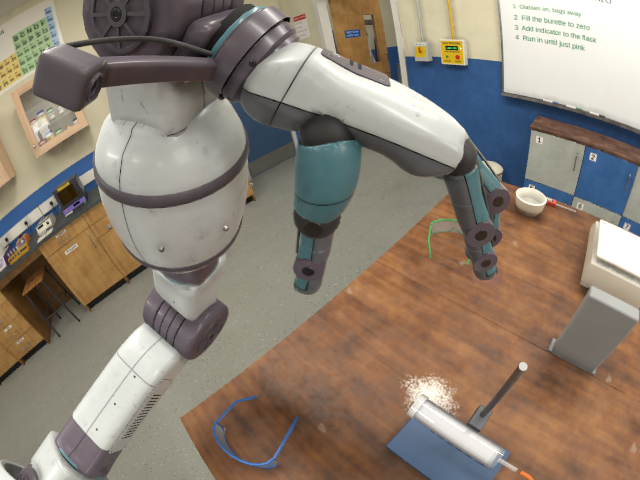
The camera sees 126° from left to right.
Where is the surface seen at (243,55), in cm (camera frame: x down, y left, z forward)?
(-9.1, 3.8, 12.0)

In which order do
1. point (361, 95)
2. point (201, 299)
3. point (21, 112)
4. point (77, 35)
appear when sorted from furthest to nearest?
point (77, 35), point (21, 112), point (201, 299), point (361, 95)

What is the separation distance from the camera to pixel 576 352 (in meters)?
0.397

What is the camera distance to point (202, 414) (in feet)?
1.718

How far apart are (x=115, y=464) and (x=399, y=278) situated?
195.9cm

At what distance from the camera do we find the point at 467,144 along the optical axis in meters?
0.133

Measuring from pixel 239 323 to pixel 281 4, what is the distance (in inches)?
145.77

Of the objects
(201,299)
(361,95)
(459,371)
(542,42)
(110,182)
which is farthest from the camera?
(542,42)

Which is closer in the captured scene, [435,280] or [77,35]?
[435,280]

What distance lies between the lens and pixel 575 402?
1.157 ft

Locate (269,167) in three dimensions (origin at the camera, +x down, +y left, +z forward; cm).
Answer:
(-98.4, 68.5, 382.5)

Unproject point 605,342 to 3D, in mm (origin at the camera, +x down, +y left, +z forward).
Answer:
(192, -535, 331)

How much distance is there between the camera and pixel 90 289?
85.39 inches

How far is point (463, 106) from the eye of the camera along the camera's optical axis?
7.055ft

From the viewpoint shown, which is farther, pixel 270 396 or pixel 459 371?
pixel 270 396

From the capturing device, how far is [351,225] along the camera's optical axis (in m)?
2.476

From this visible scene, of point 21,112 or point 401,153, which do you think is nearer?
point 401,153

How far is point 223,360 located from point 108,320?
1.403 m

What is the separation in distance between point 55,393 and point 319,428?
2.633 meters

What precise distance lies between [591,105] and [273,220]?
293.1 cm

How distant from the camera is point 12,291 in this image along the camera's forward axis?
1.677m

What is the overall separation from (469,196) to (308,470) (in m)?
0.521

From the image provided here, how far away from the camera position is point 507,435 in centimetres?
36.6
